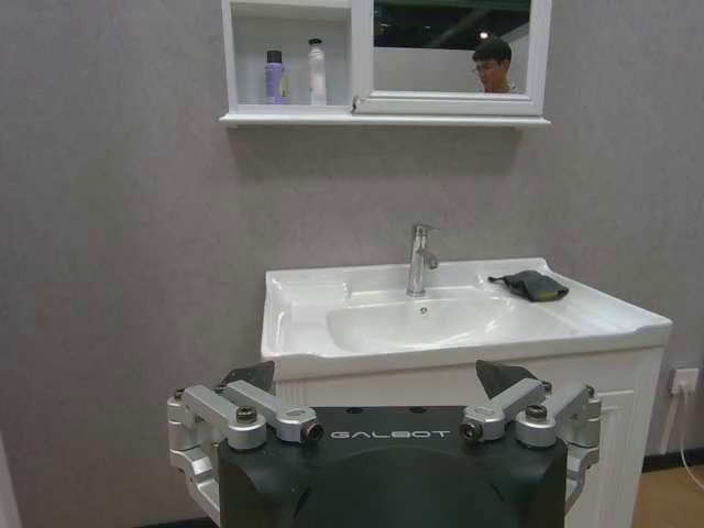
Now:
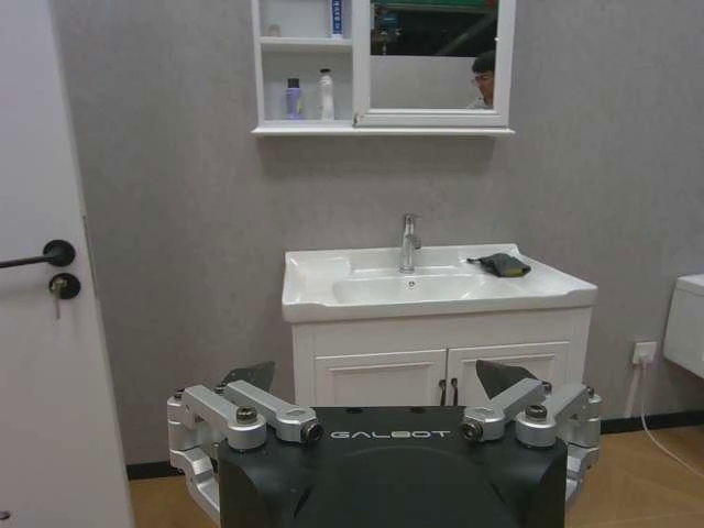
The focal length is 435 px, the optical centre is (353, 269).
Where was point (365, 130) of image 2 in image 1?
[367, 118]
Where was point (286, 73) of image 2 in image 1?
[265, 44]
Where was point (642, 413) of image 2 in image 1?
[682, 448]
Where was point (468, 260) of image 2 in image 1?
[489, 279]
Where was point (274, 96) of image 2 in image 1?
[249, 74]
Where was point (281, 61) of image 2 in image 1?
[257, 29]
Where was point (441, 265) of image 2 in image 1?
[458, 285]
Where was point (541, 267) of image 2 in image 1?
[580, 288]
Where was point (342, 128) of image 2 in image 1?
[337, 115]
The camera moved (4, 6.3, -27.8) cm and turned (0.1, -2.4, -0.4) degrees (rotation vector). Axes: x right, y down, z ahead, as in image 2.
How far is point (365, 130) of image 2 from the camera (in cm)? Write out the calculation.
Same point in image 1: (367, 118)
Lens distortion: small
With the camera's turn undone = (367, 118) rotated by (-0.1, 2.4, 0.4) degrees = (386, 119)
Shift in x = 386 - 365 = 21 px
Pixels from centre = 386 - 353 = 33 px
Depth = (focal length * move right - pixels from centre * move ahead) / shift = (435 * 4 - 33 * (-27.8)) / 21 = (1740 - (-917.4)) / 21 = 2657.4 / 21 = 126.5 cm
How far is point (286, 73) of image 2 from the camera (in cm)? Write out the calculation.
Same point in image 1: (265, 44)
Lens distortion: small
With the camera's turn undone = (265, 44) rotated by (-0.1, 2.4, 0.4) degrees = (285, 46)
Shift in y = 46 - 73 = -27 px
Pixels from centre = 46 - 269 = -223 px
Depth = (focal length * move down - pixels from centre * move ahead) / shift = (435 * 6.3 - (-223) * (-27.8)) / (-27) = (2740.5 - 6199.4) / (-27) = -3458.9 / (-27) = 128.1 cm
